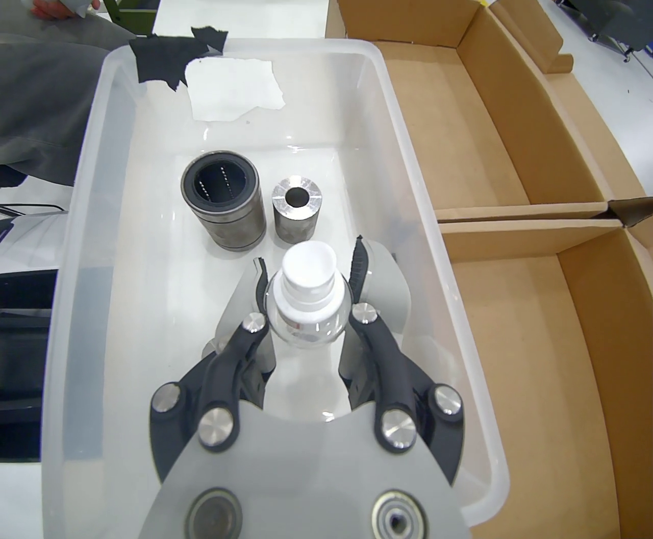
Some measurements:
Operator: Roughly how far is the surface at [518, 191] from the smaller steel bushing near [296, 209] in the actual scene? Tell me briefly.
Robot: Approximately 0.274m.
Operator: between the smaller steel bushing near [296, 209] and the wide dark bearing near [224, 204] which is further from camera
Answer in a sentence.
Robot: The farther one is the smaller steel bushing.
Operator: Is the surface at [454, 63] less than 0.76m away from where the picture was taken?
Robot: Yes.
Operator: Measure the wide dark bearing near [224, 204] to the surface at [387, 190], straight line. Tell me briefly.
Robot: Looks like 0.115m.
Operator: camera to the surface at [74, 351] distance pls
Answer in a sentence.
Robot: The surface at [74, 351] sits about 0.107m away.
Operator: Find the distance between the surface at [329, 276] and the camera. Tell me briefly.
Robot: Estimated at 0.084m.
